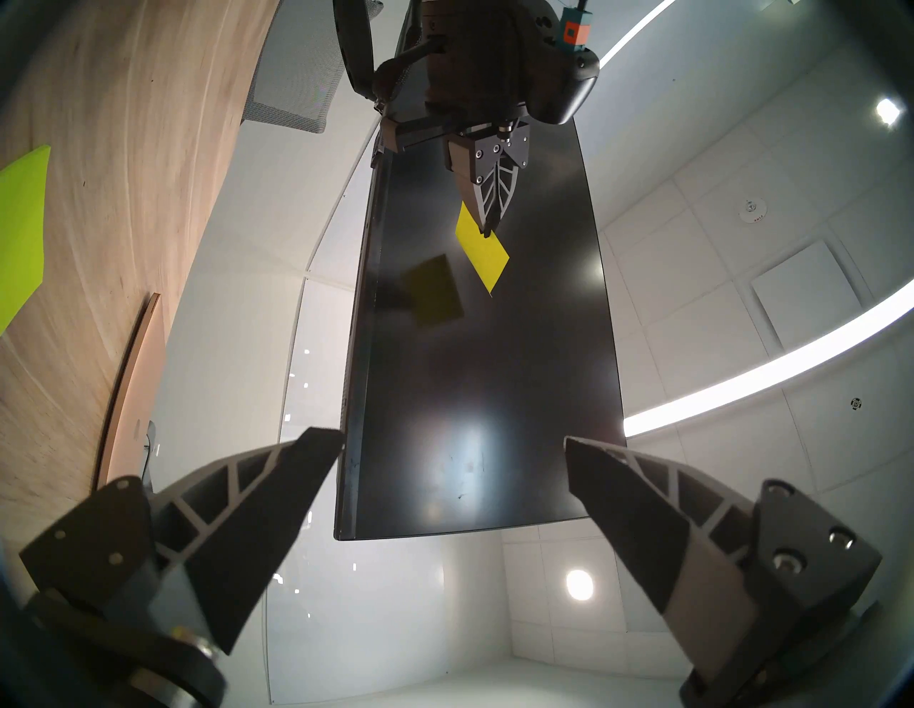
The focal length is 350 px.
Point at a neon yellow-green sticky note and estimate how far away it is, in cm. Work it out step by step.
Position in the image: (487, 254)
Endpoints: (460, 210), (499, 276)
Size in pixels = √((499 - 460)² + (276 - 210)²) = 77 px
True size ≈ 7.3 cm
Distance = focal length × true size / size in pixels = 350 × 7.3 / 77 = 33.2 cm
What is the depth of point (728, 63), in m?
1.443
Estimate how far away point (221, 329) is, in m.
2.236
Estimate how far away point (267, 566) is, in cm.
6.9
